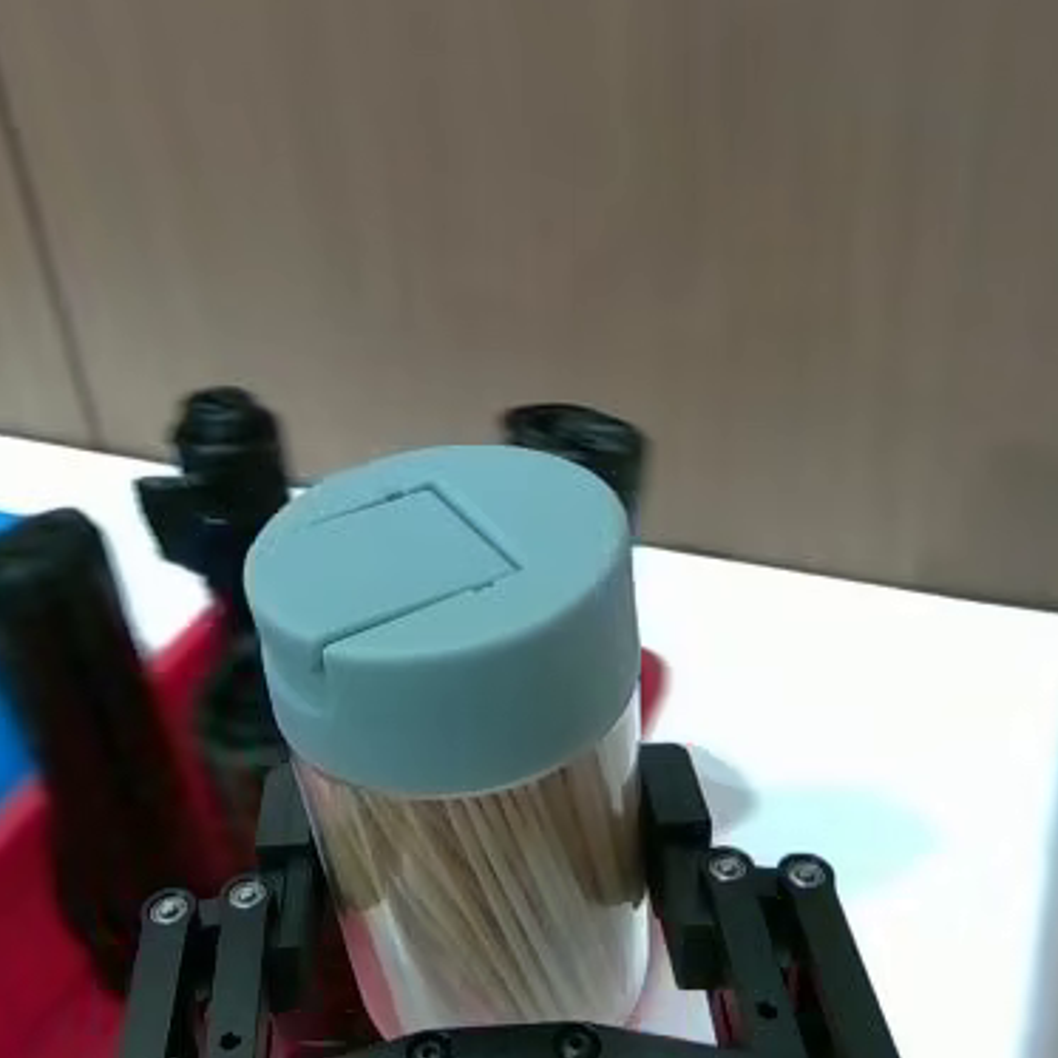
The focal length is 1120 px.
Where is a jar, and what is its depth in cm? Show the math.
Location: (443, 594)
Endpoints: (292, 758), (636, 725)
Apparent size = sqrt((636 - 292)**2 + (758 - 725)**2) = 346 px
Physical size ~ 4.1 cm
Distance from the camera = focal length * physical size / apparent size = 1120 * 4.1 / 346 = 13.3 cm
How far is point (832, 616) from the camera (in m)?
0.508
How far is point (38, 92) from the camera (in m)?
0.599
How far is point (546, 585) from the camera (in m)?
0.122
